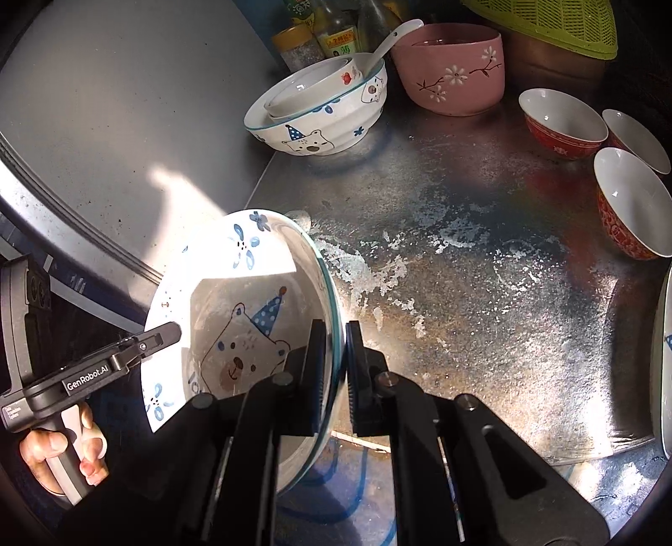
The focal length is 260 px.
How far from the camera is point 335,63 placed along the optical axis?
261 millimetres

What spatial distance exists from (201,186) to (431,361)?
0.36 m

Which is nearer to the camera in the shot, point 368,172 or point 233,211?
point 368,172

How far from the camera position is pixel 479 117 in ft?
0.82

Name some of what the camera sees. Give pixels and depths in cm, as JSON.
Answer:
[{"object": "scuffed metal counter", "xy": [463, 261], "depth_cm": 18.5}]

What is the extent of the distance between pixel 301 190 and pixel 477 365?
0.27 metres

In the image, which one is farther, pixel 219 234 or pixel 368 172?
pixel 368 172

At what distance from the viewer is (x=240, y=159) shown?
15.41 inches

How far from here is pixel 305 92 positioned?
0.732 feet

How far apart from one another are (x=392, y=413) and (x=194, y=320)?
179mm

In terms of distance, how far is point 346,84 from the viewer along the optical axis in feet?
0.76

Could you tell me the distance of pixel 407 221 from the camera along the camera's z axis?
225 millimetres

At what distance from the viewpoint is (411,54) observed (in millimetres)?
205

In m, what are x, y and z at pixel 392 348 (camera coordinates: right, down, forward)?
(0.045, 0.060, 0.178)

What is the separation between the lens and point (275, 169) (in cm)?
36.5

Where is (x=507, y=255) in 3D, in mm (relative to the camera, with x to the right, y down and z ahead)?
(139, -8, 169)

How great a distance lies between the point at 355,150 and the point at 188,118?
25.2cm

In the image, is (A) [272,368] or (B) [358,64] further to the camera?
(B) [358,64]
